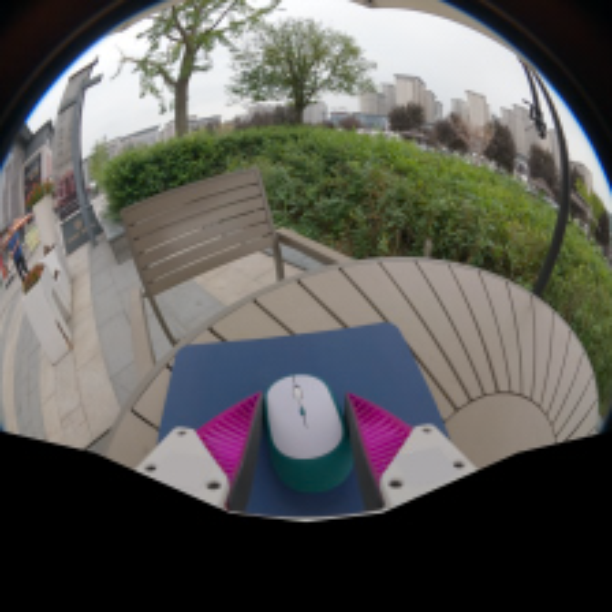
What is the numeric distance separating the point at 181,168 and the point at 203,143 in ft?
1.49

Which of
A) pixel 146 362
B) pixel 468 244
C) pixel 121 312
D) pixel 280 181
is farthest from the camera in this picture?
pixel 280 181

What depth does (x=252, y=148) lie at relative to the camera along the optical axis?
2.71 meters

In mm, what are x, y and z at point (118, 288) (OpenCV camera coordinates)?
(-1670, -150, 1633)

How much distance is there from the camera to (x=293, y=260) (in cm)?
181.6

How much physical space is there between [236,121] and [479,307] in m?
5.31

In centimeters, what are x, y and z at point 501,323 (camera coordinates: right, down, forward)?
(28.9, 2.8, 26.4)

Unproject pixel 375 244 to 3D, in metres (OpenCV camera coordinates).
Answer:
(0.499, -0.436, 1.636)

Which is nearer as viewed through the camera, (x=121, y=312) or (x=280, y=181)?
(x=121, y=312)

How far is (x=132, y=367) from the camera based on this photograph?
105.9 centimetres

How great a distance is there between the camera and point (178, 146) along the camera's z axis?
2094 mm

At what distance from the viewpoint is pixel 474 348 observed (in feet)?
0.78

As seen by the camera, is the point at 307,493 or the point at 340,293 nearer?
the point at 307,493

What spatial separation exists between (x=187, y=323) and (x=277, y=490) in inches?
53.61

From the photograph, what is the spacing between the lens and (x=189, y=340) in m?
0.26

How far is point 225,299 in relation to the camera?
1.49 metres

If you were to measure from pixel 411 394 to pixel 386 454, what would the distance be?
14.0cm

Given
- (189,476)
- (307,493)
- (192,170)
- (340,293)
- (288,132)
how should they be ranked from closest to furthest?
1. (189,476)
2. (307,493)
3. (340,293)
4. (192,170)
5. (288,132)

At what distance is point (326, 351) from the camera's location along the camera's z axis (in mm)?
244

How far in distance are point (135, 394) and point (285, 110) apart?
6003 millimetres

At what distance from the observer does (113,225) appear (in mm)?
2084

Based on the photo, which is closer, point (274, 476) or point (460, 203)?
point (274, 476)

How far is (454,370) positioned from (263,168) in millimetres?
2214
